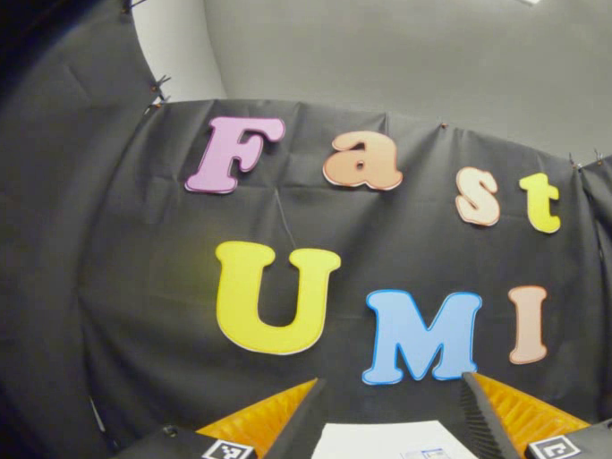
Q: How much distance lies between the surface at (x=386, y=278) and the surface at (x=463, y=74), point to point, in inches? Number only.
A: 81.5
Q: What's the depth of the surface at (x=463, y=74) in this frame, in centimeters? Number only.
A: 171.6
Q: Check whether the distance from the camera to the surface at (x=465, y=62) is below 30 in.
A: no
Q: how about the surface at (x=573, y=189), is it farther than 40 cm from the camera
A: yes
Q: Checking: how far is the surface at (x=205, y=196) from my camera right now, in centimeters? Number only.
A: 87.7
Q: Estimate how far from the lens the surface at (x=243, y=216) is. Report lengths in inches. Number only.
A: 33.7
